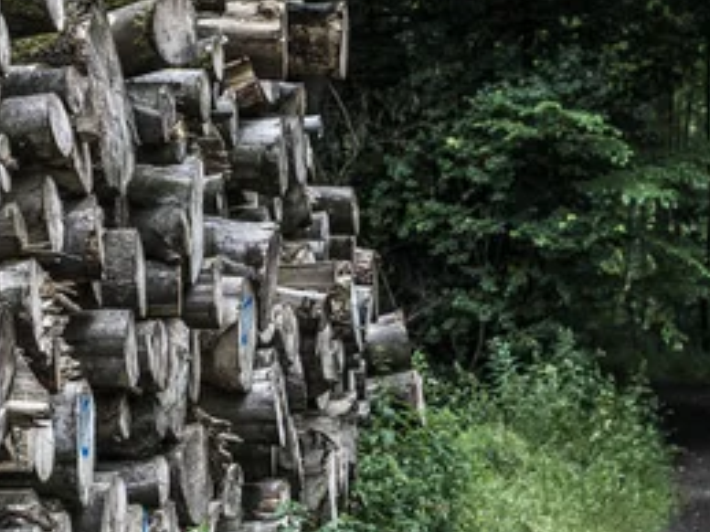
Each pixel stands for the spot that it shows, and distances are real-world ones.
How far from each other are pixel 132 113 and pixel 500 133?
412 inches

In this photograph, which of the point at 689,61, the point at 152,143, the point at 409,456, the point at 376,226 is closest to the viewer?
the point at 152,143

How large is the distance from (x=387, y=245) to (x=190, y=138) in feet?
33.7

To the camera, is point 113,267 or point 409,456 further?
point 409,456

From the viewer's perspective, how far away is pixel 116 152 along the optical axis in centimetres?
664

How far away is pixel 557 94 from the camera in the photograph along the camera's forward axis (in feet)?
57.3

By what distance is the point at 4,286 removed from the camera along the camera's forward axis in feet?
18.3

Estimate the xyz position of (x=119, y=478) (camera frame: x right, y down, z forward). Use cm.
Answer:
(-92, 83, 636)

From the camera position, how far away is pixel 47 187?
5972mm

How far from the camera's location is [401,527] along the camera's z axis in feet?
32.3

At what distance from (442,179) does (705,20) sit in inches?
177

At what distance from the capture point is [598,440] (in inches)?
572

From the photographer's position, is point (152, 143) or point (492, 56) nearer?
point (152, 143)

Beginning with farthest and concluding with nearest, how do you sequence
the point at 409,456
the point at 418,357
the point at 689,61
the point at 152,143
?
the point at 689,61, the point at 418,357, the point at 409,456, the point at 152,143

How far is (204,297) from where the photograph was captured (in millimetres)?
7479

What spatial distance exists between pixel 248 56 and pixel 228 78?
0.72 ft

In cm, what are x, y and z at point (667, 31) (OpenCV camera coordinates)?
(365, -275, 1992)

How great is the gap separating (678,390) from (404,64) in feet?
29.0

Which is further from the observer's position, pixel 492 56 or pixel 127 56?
pixel 492 56

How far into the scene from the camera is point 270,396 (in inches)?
327

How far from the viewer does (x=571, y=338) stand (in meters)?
16.4

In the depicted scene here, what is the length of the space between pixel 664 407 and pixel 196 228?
48.3 ft

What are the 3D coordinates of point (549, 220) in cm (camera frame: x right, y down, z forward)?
(196, -46, 1702)
